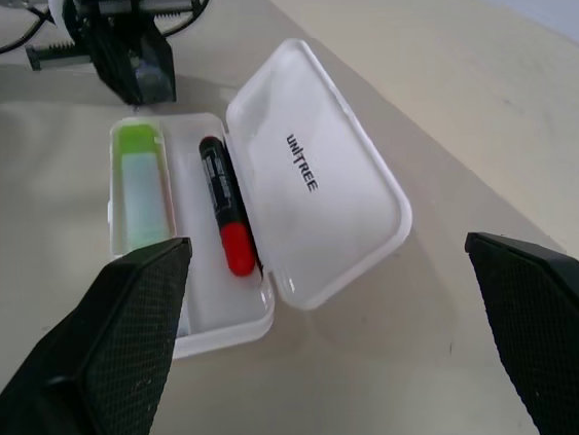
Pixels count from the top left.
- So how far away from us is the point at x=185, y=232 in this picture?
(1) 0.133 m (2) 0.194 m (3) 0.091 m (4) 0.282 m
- (4)
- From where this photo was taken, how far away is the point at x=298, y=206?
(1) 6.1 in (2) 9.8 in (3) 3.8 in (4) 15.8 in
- (2)
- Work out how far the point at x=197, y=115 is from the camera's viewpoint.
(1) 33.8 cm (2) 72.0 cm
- (1)
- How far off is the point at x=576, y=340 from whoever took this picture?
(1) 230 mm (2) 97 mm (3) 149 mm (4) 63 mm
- (4)
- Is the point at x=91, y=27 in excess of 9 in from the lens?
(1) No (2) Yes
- (2)
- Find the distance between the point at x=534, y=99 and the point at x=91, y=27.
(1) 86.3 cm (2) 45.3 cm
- (2)
